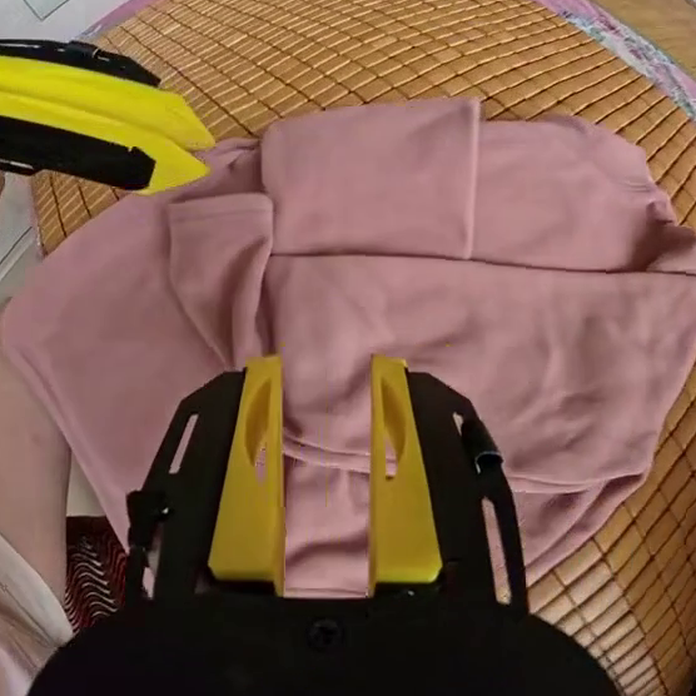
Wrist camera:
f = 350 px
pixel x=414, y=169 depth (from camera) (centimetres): 22.6
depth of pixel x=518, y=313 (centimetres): 22.3
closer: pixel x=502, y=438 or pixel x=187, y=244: pixel x=502, y=438
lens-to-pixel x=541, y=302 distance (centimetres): 22.3
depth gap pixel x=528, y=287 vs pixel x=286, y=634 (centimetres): 18.4
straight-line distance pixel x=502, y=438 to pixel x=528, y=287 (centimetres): 10.5
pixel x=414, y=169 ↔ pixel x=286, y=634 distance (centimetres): 25.5
